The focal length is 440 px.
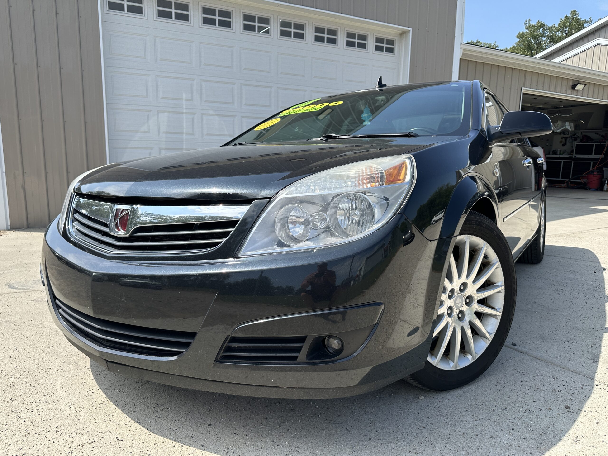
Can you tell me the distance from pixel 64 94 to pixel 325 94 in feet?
11.9

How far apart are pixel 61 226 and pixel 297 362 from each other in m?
1.23

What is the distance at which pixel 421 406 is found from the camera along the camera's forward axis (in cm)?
169

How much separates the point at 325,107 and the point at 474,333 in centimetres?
160

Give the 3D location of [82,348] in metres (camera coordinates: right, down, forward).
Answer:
(-0.80, 0.44, 1.58)

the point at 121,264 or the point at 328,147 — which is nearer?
the point at 121,264

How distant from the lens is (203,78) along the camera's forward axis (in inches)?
232

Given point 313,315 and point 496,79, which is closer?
point 313,315

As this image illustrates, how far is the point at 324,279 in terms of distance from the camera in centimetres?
126

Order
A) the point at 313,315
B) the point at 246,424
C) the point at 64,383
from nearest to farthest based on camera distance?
the point at 313,315, the point at 246,424, the point at 64,383

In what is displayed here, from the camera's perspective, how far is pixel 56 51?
5.09 metres

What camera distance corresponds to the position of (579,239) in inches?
202

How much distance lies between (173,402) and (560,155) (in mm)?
18509

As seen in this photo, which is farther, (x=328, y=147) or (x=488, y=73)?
(x=488, y=73)

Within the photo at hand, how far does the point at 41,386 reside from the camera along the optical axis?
186 centimetres

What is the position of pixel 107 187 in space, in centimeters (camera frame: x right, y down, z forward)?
(-74, -15, 165)

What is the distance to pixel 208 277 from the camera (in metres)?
1.29

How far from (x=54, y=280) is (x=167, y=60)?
472 cm

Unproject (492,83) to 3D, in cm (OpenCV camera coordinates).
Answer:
(401, -308, 925)

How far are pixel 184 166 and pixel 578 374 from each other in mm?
1920

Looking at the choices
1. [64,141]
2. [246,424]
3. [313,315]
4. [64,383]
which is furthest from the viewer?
[64,141]

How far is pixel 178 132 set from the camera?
5840mm

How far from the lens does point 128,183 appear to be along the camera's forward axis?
159 cm
